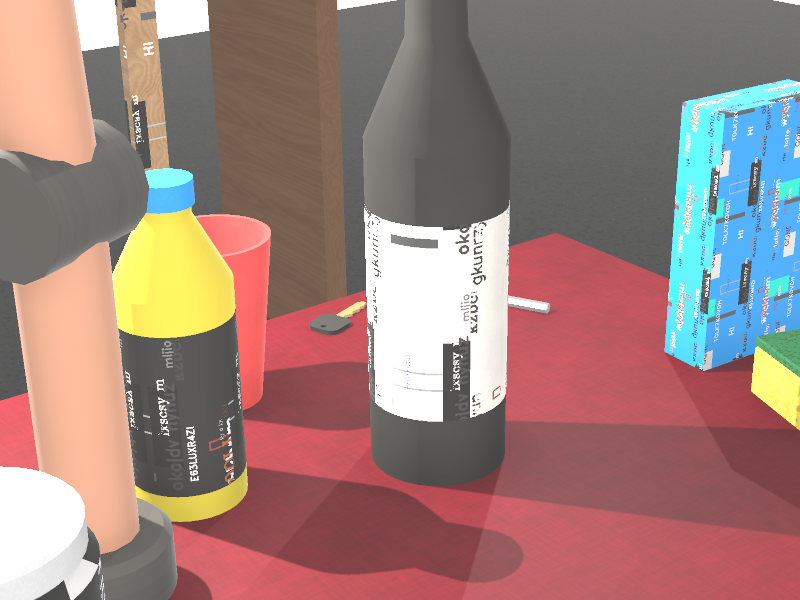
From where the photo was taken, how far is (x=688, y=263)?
2.746 ft

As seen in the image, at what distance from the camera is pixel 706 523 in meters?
0.693

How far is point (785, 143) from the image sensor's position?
0.820m

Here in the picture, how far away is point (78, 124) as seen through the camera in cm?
54.4

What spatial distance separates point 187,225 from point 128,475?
0.415 ft

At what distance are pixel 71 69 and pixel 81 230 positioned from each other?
2.53 inches

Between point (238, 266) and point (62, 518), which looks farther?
point (238, 266)

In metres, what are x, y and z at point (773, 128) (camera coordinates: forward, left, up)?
(0.809, -0.225, 0.103)

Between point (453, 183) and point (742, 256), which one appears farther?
point (742, 256)

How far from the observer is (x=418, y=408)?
2.337 ft

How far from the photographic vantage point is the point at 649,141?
4150mm

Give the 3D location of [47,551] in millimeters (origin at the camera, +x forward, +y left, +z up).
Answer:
(463, 121, -87)

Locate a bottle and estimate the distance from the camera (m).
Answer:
(180, 358), 0.664 m

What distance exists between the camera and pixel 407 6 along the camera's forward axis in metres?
0.657

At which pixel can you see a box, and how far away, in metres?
(735, 224), 0.819 metres

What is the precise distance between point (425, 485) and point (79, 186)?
27.8 centimetres

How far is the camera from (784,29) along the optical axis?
5.537 meters

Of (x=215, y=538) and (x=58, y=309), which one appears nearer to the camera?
(x=58, y=309)

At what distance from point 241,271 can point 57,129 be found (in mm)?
240
